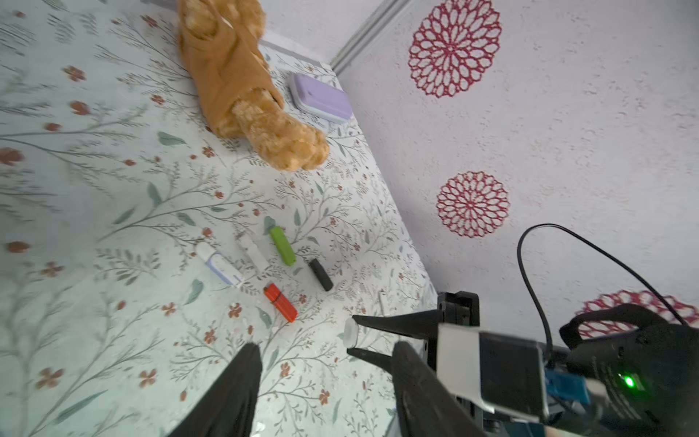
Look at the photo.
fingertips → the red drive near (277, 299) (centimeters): 25.9
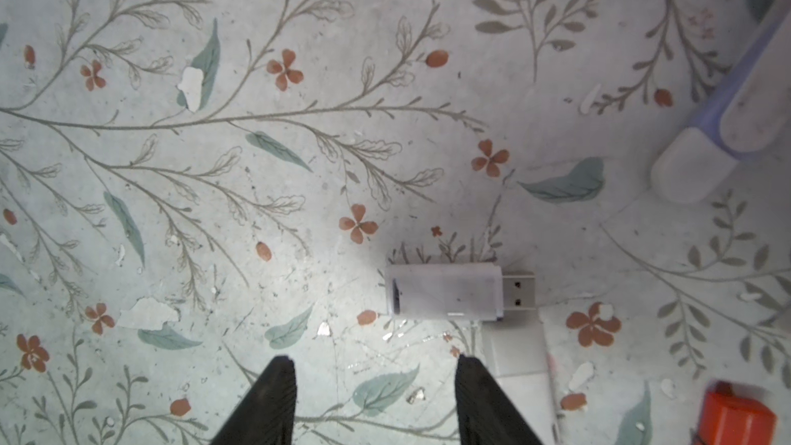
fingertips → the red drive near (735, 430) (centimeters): 12.3
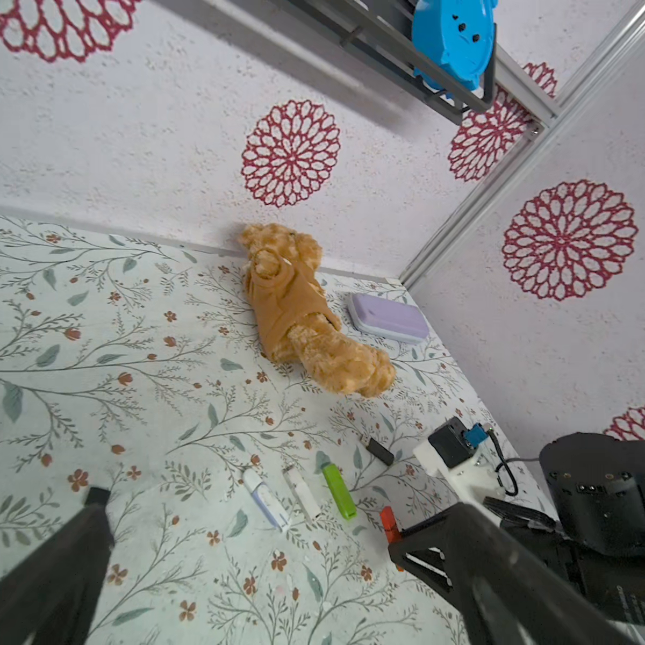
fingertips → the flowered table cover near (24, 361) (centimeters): 37.4
